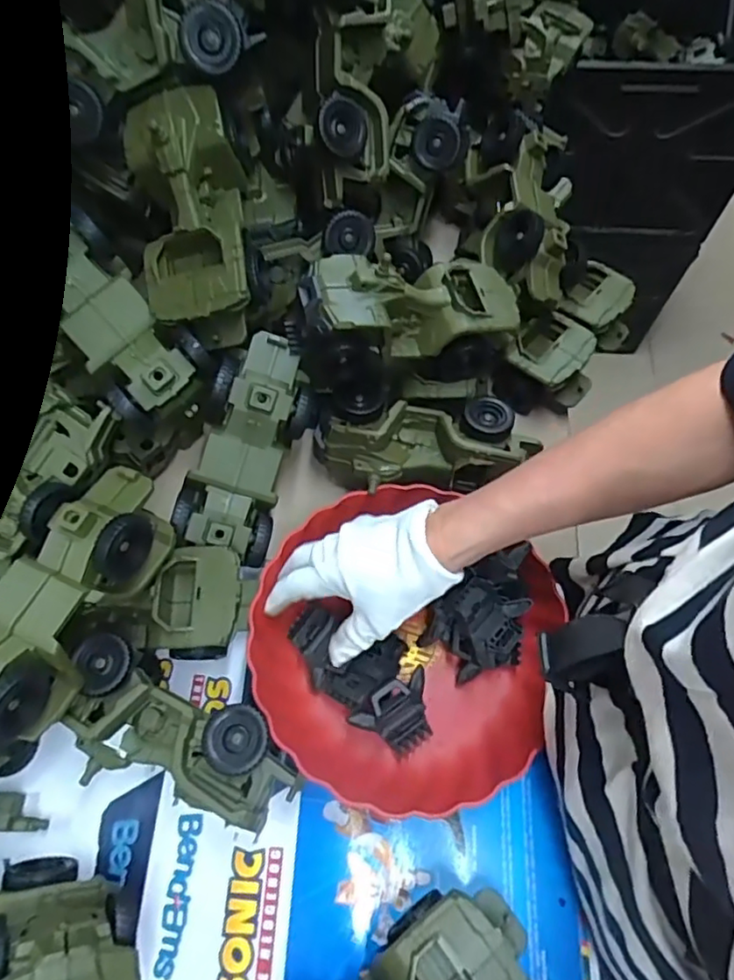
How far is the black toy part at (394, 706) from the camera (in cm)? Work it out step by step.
Opposite edges: (354, 726), (422, 668)
True span ≈ 6.8 cm
Apparent span = √((422 - 354)² + (726 - 668)²) = 89 px
Focal length ≈ 610 px
Distance = focal length × true span / apparent span = 610 × 6.8 / 89 = 46.6 cm
